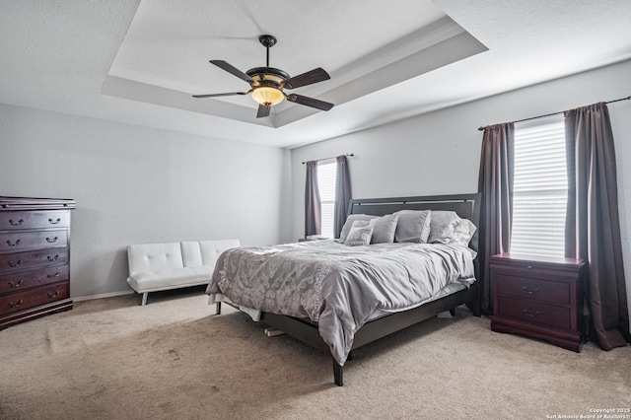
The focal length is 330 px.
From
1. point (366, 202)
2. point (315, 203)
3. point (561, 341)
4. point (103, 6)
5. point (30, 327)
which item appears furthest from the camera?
point (315, 203)

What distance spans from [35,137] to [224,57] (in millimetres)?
2810

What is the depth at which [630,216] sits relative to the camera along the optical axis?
2918mm

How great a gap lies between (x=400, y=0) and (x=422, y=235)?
2393 millimetres

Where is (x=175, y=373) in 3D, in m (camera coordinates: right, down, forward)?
(-1.02, 1.20, 2.40)

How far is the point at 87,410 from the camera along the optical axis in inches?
76.2

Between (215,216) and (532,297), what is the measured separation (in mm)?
4796

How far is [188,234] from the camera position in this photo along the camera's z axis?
5.54 meters

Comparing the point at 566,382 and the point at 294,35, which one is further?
the point at 294,35

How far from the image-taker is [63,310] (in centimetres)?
395

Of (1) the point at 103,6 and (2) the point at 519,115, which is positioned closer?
(1) the point at 103,6

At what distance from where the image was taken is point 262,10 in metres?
2.73

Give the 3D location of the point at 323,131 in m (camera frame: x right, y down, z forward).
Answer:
(0.14, -1.31, 5.49)

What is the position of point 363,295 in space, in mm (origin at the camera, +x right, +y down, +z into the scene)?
(343, 613, 2352)

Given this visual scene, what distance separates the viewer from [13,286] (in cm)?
349

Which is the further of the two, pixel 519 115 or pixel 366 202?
pixel 366 202

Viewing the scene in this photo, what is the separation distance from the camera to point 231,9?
2715mm

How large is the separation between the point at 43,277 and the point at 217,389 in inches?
118

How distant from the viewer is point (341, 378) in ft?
7.25

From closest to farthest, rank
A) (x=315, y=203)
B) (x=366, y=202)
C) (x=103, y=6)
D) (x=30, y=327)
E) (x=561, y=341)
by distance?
1. (x=103, y=6)
2. (x=561, y=341)
3. (x=30, y=327)
4. (x=366, y=202)
5. (x=315, y=203)

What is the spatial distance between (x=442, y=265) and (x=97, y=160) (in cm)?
477

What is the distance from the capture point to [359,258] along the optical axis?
2.66m

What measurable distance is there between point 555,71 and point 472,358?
279 centimetres
